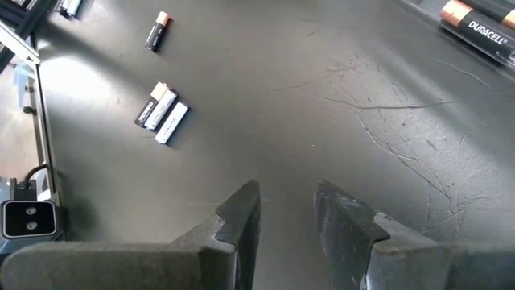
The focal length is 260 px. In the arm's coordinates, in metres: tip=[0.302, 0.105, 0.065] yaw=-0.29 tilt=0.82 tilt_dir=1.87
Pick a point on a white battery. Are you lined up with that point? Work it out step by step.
White battery: at (179, 111)
Where the gripper would land if lowered straight down: (329, 203)
Gap right in the image ≈ -0.127 m
Gap up in the image ≈ 0.085 m
Image right, in the arm's axes = (cos(yaw), sin(yaw)) = (cos(-0.29), sin(-0.29)) = (0.958, -0.286)
Image up, in the arm's axes = (-sin(yaw), cos(yaw)) = (0.286, 0.958)
Move = gap right × image right + gap up × image up = -0.127 × (0.958, -0.286) + 0.085 × (0.286, 0.958) = (-0.097, 0.118) m
Goal = tip + move = (0.302, 0.105) + (-0.097, 0.118) = (0.205, 0.223) m
Length of the move = √((-0.097)² + 0.118²) = 0.153 m
Lined up (within 0.02 m)? 0.153 ≥ 0.02, so no
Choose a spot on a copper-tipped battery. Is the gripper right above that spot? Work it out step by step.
Copper-tipped battery: at (487, 35)
Where the gripper would land if lowered straight down: (329, 203)
Gap right in the image ≈ 0.092 m
Gap up in the image ≈ 0.083 m
Image right, in the arm's axes = (cos(yaw), sin(yaw)) = (cos(-0.29), sin(-0.29)) = (0.958, -0.286)
Image up, in the arm's axes = (-sin(yaw), cos(yaw)) = (0.286, 0.958)
Move = gap right × image right + gap up × image up = 0.092 × (0.958, -0.286) + 0.083 × (0.286, 0.958) = (0.112, 0.053) m
Goal = tip + move = (0.302, 0.105) + (0.112, 0.053) = (0.414, 0.158) m
Length of the move = √(0.112² + 0.053²) = 0.124 m
Lined up (within 0.02 m)? 0.124 ≥ 0.02, so no
